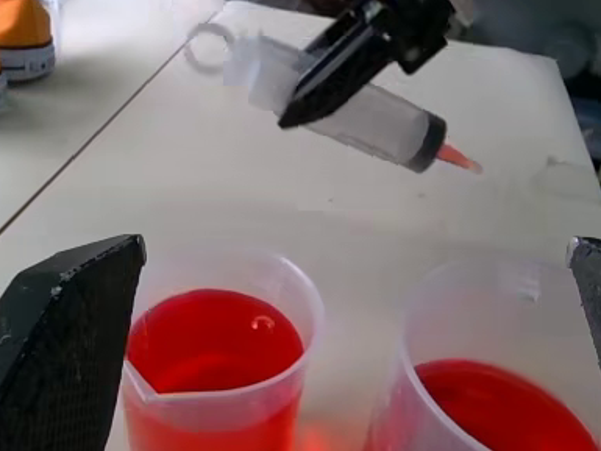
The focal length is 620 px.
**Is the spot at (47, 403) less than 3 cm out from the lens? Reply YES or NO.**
NO

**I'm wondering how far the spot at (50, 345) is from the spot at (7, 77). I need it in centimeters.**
Approximately 47.9 cm

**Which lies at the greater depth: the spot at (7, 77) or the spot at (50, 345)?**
The spot at (7, 77)

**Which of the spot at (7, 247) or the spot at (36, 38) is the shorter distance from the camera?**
The spot at (7, 247)

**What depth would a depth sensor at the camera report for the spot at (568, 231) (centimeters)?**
Approximately 42.9 cm

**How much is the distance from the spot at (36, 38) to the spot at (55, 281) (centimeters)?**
Approximately 47.4 cm

